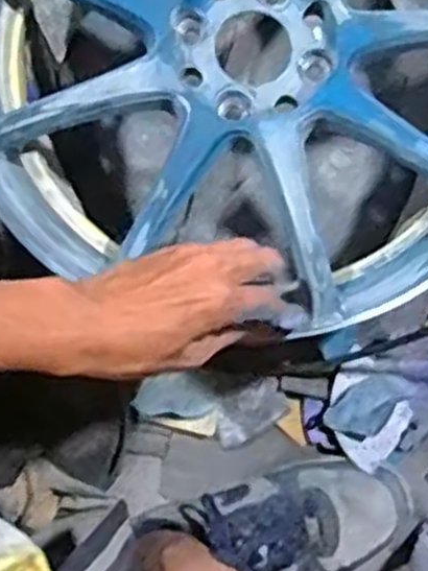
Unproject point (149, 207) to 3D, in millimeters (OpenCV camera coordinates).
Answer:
(-43, -54, 569)

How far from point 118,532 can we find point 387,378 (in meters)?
0.267

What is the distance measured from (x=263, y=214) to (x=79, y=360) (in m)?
0.346

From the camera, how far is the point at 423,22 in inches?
23.00

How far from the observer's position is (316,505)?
0.701m

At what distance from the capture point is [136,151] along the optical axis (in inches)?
30.59

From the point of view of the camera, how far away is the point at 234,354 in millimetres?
750

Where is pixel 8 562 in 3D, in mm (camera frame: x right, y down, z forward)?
(-105, 141, 452)

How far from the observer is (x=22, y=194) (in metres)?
0.579

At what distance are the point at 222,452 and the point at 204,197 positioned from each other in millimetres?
232

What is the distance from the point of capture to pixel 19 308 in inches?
17.58

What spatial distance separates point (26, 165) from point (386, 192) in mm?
334

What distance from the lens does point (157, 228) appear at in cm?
57.2

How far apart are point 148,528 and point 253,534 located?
8.4cm

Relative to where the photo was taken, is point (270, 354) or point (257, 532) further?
point (270, 354)

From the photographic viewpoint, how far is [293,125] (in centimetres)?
58.4

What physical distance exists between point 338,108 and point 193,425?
0.317 meters

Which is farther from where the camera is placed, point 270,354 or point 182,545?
point 270,354

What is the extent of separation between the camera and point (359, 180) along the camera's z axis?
2.531 feet

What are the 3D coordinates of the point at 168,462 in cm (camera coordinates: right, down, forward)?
(-4.0, 15.7, 77.1)
